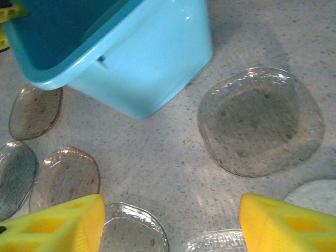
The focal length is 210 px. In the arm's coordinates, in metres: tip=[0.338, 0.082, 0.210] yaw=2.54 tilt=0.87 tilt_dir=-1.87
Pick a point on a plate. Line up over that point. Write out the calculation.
Plate: pixel (260, 122)
Going straight down, the gripper lands at: (222, 204)
Gap right in the picture ≈ 0.062 m
Gap up in the picture ≈ 0.106 m
Picture right, in the arm's axes = (cos(yaw), sin(yaw)) = (cos(2.54), sin(2.54)) = (-0.824, 0.566)
Picture up, in the arm's axes = (-sin(yaw), cos(yaw)) = (-0.566, -0.824)
Move = gap right * picture right + gap up * picture up = 0.062 * (-0.824, 0.566) + 0.106 * (-0.566, -0.824) = (-0.111, -0.052) m
New position = tip + move = (0.338, 0.082) + (-0.111, -0.052) = (0.227, 0.030) m
Length of the move = sqrt((-0.111)^2 + (-0.052)^2) = 0.123 m
Lined up before the move (within 0.02 m)? 0.123 >= 0.02, so no
